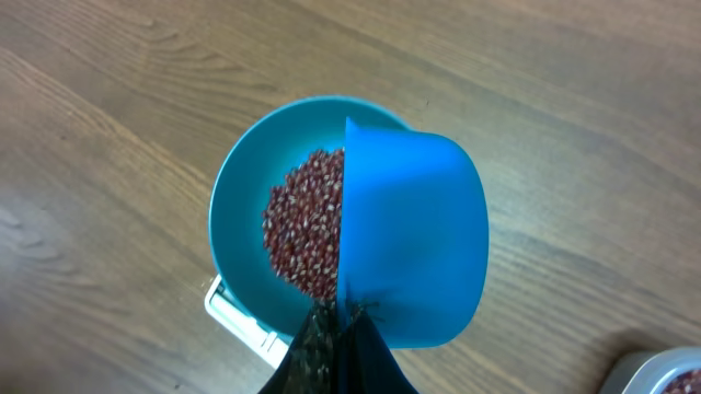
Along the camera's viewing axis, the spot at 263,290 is 27.0 centimetres out.
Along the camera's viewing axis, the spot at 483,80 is 33.5 centimetres out.
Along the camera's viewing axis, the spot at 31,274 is 40.5 centimetres out.
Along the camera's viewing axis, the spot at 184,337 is 35.8 centimetres out.
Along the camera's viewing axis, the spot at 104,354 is 37.3 centimetres out.
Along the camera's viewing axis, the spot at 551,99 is 32.0 centimetres out.
